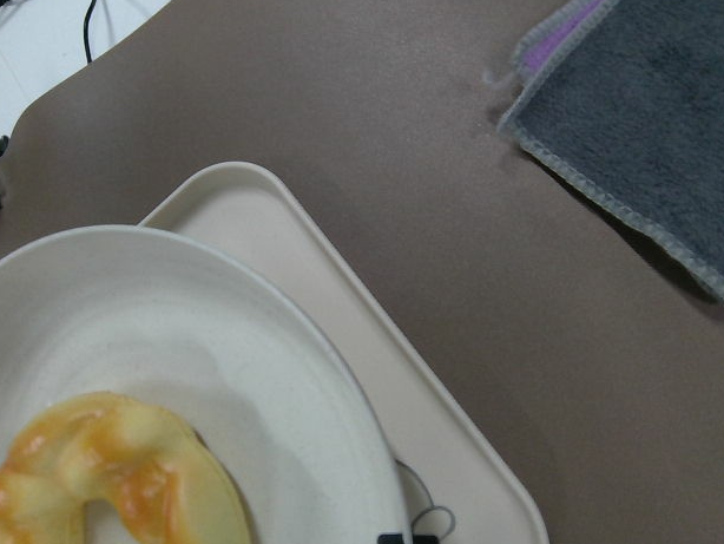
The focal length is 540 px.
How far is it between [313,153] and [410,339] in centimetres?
9.7

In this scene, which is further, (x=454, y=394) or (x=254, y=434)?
(x=454, y=394)

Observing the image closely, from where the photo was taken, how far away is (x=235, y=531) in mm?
187

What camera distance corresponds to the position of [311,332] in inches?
6.84

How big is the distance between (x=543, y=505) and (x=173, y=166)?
0.224 m

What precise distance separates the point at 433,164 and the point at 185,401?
0.139 metres

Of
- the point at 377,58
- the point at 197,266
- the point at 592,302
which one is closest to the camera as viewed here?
the point at 197,266

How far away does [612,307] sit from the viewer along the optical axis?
207 millimetres

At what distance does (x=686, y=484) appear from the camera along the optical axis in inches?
7.58

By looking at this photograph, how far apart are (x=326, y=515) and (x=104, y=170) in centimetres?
20.8

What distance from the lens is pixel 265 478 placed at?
19.6 cm

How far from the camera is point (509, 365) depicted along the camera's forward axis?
215 millimetres

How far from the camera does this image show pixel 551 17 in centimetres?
22.3

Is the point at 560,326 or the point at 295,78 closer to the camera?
the point at 560,326

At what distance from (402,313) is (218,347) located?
0.251 ft

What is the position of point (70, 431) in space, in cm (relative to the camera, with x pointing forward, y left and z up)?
(19.0, 10.1, -5.5)

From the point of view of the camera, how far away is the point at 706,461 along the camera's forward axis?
0.192 m

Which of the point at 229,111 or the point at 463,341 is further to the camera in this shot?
the point at 229,111

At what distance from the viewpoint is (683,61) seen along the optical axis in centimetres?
20.6

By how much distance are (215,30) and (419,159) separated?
0.132 metres

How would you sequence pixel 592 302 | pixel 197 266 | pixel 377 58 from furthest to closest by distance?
pixel 377 58
pixel 592 302
pixel 197 266

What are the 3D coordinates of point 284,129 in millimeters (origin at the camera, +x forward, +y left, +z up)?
(258, 37, 68)

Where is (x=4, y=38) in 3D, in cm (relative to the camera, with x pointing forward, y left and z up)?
(47.4, 31.5, 20.5)
